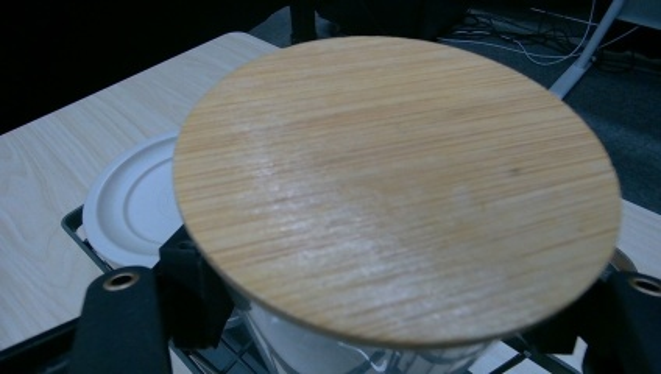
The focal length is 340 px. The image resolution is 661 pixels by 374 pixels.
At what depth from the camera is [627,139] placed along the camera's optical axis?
4.276 ft

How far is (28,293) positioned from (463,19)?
7.166 ft

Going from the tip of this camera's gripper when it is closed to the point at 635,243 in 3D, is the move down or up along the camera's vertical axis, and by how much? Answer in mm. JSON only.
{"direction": "down", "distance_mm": 41}

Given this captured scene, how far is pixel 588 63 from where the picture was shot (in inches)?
60.31

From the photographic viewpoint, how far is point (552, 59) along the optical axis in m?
1.64

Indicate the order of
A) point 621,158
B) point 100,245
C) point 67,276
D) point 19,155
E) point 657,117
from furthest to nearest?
point 657,117 > point 621,158 > point 19,155 > point 67,276 > point 100,245

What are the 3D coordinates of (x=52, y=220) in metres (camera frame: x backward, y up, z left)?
(-0.300, -0.030, 0.248)

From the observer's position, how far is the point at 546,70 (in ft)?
5.20

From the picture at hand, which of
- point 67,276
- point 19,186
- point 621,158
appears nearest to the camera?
point 67,276

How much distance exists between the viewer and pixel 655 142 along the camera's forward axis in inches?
50.69

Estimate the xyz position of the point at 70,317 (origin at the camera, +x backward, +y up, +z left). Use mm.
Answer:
(-243, -95, 188)

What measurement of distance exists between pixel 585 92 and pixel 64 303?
1.90 meters

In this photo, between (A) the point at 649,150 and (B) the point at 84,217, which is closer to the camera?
(B) the point at 84,217

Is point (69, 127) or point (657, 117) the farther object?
point (657, 117)

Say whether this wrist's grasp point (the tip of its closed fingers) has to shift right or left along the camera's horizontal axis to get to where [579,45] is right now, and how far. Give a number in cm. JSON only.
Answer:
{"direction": "right", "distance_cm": 121.5}

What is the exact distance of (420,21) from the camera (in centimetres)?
149.4

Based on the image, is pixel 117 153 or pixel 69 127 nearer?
pixel 117 153

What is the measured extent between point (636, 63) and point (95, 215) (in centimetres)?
225.7

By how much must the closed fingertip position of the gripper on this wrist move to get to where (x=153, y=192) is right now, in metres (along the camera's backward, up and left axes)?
(-0.037, 0.004, 0.087)

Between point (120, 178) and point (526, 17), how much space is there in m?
2.33

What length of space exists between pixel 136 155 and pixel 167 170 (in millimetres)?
16

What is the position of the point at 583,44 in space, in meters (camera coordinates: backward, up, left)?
(-1.646, 0.697, -1.243)

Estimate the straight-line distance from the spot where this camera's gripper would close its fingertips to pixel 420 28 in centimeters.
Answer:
164.0

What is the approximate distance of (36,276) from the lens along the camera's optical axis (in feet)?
0.87

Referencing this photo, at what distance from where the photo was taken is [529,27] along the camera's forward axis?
183.5cm

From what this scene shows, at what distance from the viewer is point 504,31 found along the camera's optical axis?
181.3cm

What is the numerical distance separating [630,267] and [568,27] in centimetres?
200.5
